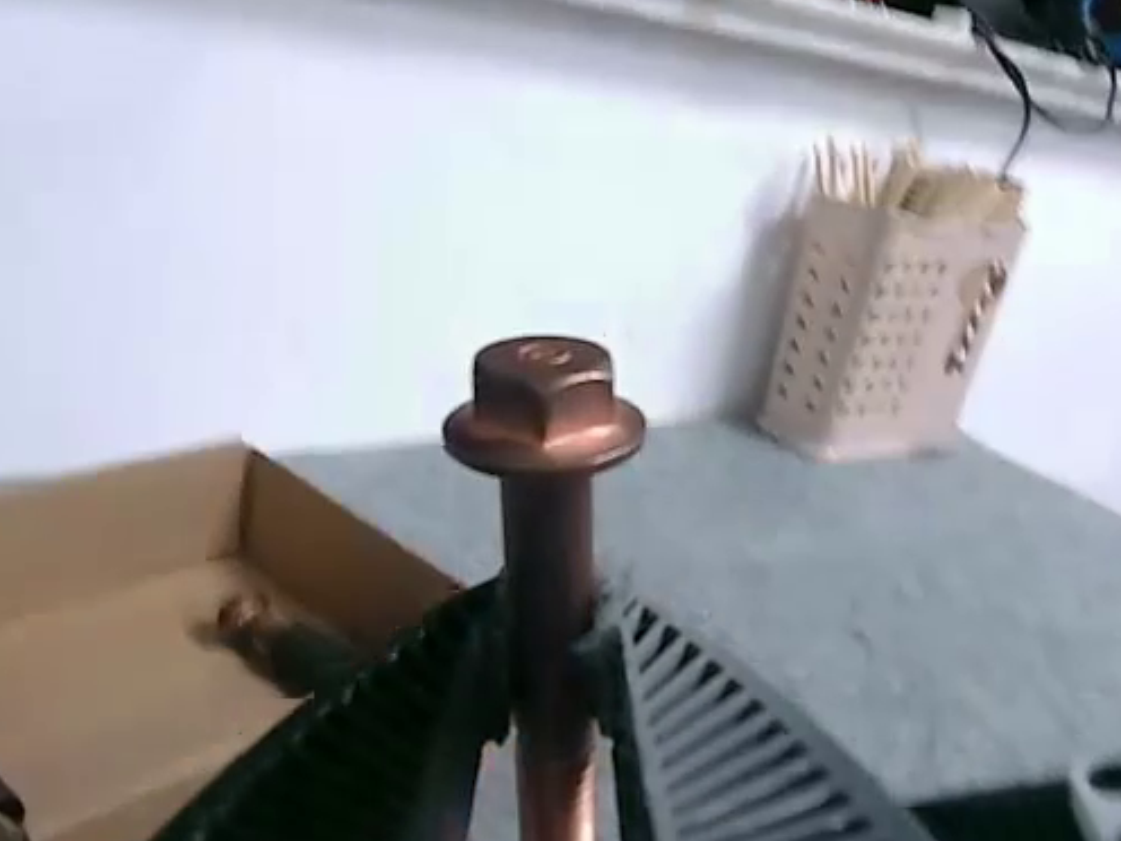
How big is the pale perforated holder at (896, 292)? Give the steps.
Physical span ≈ 16.6 cm
Opposite edges: (861, 458), (916, 216)
Span in pixels = √((916 - 861)² + (458 - 216)²) = 248 px
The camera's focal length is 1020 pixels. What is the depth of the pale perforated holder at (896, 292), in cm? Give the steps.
Depth = focal length · physical span / span in pixels = 1020 · 16.6 / 248 = 68.3 cm
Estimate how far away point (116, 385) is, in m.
0.462
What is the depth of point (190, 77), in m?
0.428
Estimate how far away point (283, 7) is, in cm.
43.8
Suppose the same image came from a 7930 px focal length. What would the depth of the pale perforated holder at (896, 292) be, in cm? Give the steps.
Depth = focal length · physical span / span in pixels = 7930 · 16.6 / 248 = 530.8 cm
